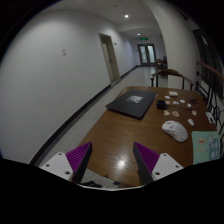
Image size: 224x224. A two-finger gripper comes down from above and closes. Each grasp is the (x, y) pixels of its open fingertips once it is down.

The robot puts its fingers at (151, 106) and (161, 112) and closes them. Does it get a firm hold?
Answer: No

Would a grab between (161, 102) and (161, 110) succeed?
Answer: Yes

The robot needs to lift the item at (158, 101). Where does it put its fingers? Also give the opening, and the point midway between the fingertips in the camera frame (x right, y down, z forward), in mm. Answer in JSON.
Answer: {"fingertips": [[155, 103], [166, 108]], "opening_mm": 74, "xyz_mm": [270, -32, 430]}

